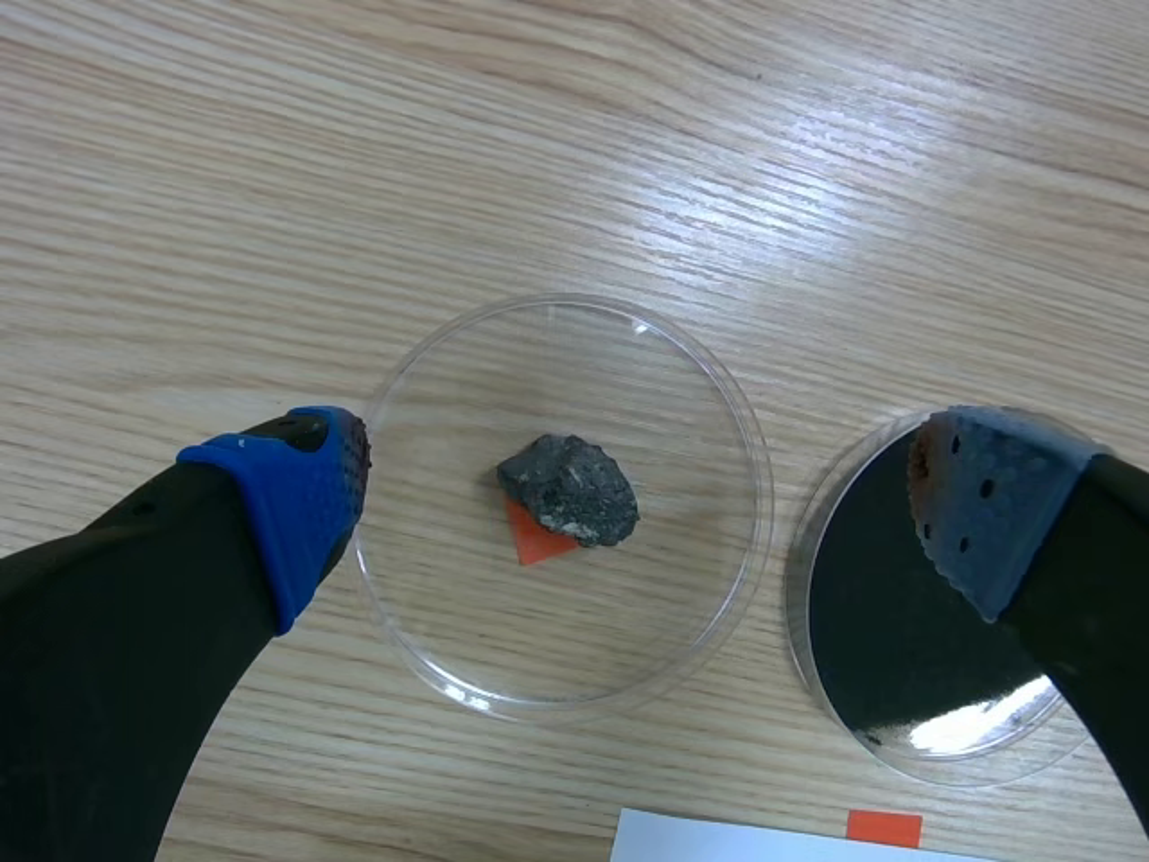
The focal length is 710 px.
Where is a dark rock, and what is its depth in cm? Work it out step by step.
Location: (568, 483)
Opposite edges: (528, 445), (622, 539)
Apparent size = sqrt((622 - 528)^2 + (539 - 445)^2) = 133 px
Actual size ≈ 3.0 cm
Distance from the camera = focal length * actual size / apparent size = 710 * 3.0 / 133 = 16.0 cm
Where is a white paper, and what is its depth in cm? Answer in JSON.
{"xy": [649, 835], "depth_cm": 16.9}
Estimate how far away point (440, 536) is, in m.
0.161
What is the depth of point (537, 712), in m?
0.165
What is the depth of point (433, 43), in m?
0.160
